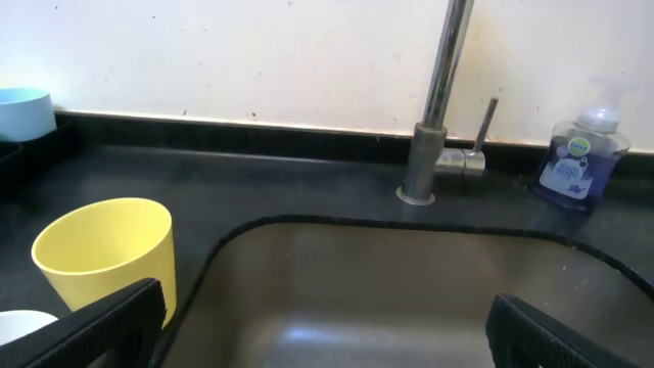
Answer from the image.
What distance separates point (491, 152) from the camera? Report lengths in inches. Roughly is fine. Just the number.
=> 19
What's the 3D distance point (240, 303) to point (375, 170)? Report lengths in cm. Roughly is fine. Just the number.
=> 25
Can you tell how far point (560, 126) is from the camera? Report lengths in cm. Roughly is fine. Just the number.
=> 46
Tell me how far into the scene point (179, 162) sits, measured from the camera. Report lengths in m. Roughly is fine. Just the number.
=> 0.46
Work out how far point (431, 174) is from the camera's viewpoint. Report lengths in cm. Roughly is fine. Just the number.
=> 40
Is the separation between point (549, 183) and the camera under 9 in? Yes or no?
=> No
